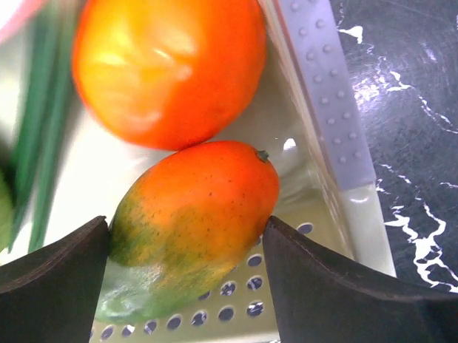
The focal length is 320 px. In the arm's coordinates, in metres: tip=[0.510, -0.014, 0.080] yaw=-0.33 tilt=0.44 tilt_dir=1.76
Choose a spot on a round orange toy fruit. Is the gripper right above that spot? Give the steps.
Round orange toy fruit: at (169, 59)
Going straight down, the gripper lands at: (185, 221)
Error right in the picture ≈ -0.005 m
Error up in the picture ≈ 0.071 m
Picture right, in the arm's axes = (cos(yaw), sin(yaw)) = (cos(-0.33), sin(-0.33)) = (0.946, -0.324)
Picture up, in the arm's axes = (-sin(yaw), cos(yaw)) = (0.324, 0.946)
Move = error right × picture right + error up × picture up = -0.005 × (0.946, -0.324) + 0.071 × (0.324, 0.946) = (0.018, 0.069) m
Target = tip + move = (0.510, -0.014) + (0.018, 0.069) = (0.528, 0.055) m
Length of the move = √(0.018² + 0.069²) = 0.071 m
Lined up (within 0.02 m)? 0.071 ≥ 0.02, so no
